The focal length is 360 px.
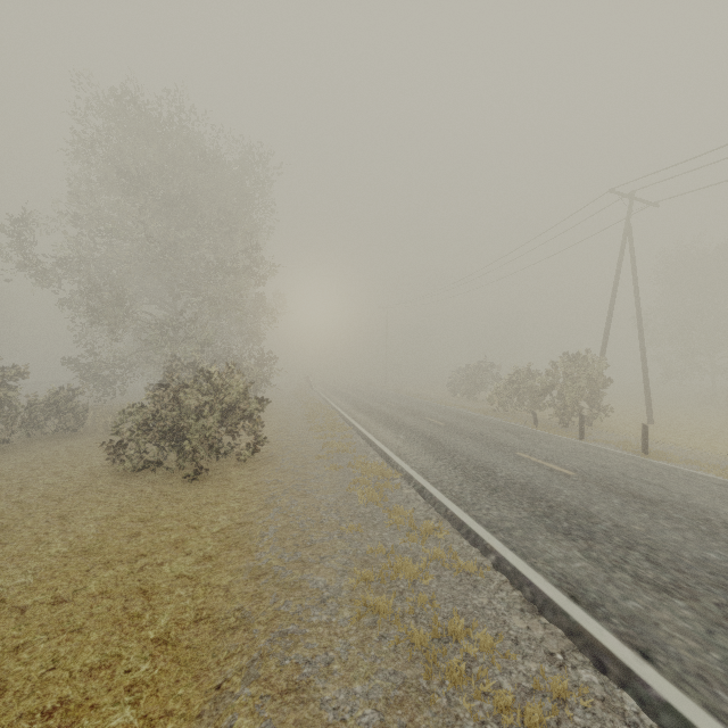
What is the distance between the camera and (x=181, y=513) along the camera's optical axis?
7.74 meters

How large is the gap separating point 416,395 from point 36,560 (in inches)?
1176

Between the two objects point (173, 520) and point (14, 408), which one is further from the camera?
point (14, 408)

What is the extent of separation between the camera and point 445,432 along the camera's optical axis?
1427 cm

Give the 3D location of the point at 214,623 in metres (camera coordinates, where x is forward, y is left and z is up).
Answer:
(4.42, 1.82, -3.15)

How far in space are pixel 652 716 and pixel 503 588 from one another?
1836 mm

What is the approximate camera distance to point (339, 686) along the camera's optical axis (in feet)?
11.1

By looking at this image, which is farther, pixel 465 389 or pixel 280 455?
pixel 465 389

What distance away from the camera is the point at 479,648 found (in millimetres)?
3805

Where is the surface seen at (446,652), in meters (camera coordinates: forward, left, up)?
(3.73, -0.85, -2.96)

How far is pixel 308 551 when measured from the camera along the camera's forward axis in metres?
5.82

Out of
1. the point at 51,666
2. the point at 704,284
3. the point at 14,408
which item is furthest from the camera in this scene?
the point at 704,284

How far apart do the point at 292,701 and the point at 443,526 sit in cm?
398

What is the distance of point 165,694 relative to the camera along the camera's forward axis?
3.50m

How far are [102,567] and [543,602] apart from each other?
640 cm

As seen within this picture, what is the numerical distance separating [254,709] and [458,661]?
1898 mm

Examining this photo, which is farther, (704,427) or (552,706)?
(704,427)

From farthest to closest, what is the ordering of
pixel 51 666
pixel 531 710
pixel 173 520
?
pixel 173 520
pixel 51 666
pixel 531 710

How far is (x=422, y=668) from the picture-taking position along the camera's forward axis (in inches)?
141

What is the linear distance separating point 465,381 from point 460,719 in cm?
2989

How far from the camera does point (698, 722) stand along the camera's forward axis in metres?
2.87

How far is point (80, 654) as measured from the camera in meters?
3.98
